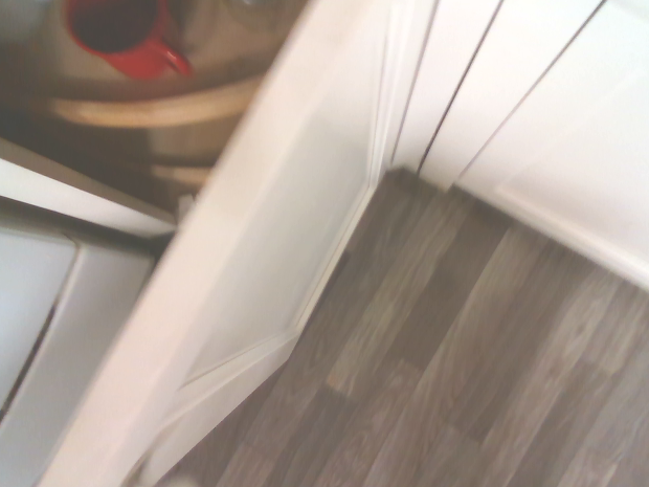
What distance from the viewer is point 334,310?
100.6 cm

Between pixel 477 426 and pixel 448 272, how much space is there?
0.24 m

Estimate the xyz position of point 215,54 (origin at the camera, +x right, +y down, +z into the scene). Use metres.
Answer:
(-0.101, -0.173, 0.585)

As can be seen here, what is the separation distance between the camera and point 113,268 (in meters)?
0.81

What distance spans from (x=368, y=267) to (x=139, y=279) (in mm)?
349

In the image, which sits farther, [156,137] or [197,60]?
[156,137]

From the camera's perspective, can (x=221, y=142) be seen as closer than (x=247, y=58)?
No

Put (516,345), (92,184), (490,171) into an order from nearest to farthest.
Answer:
1. (92,184)
2. (490,171)
3. (516,345)

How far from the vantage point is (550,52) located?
489 mm

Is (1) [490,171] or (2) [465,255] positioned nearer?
(1) [490,171]

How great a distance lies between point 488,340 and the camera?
39.05 inches

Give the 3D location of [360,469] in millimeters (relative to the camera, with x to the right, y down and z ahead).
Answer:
(56, 349, 987)

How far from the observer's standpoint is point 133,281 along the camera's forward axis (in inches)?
35.05

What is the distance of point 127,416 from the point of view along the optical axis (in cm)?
23.1

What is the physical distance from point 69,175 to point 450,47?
0.37 metres

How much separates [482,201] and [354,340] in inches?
11.79

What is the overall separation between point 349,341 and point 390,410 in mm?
122

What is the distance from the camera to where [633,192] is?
65.1 centimetres

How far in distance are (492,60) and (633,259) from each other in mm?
459

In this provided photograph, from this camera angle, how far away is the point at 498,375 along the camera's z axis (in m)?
0.99

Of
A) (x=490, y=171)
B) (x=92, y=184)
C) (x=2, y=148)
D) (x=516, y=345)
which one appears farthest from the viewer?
(x=516, y=345)

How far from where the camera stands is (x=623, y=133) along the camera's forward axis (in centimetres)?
54.8

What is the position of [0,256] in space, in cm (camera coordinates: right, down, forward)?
(-29.9, 1.2, 59.0)
